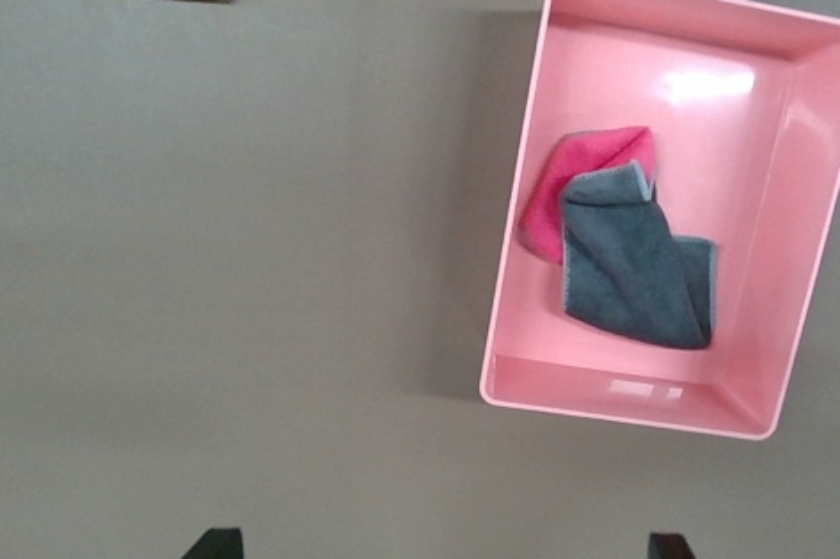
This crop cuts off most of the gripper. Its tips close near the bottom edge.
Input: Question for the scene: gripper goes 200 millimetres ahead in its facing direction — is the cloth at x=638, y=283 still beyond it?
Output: yes
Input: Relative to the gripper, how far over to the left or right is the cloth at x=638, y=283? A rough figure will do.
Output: 0.13 metres right, approximately.
